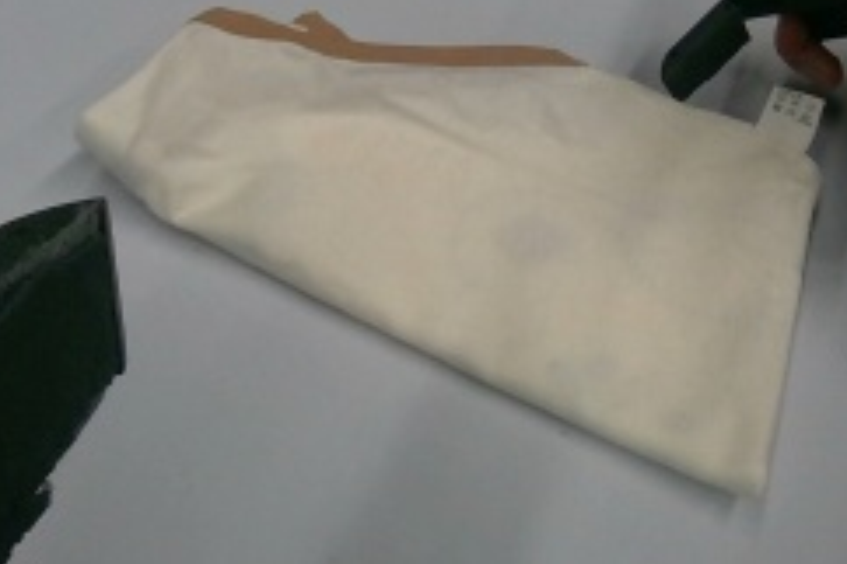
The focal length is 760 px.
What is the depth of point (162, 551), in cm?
18.3
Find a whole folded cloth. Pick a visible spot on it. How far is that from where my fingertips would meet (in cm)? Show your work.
Where the fingertips would meet: pixel (484, 225), depth ≈ 11.4 cm
Whole folded cloth: pixel (463, 211), depth ≈ 26.0 cm
Forward = object depth − fingertip depth = 26.0 − 11.4 = 14.6 cm
Right of the fingertips ≈ 0.5 cm
Down from the fingertips ≈ 0.5 cm
Straight-line distance = √(forward² + right² + down²) = √(14.6² + 0.5² + 0.5²) = 14.6 cm
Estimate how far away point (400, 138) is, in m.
0.279
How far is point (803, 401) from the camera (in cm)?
23.4
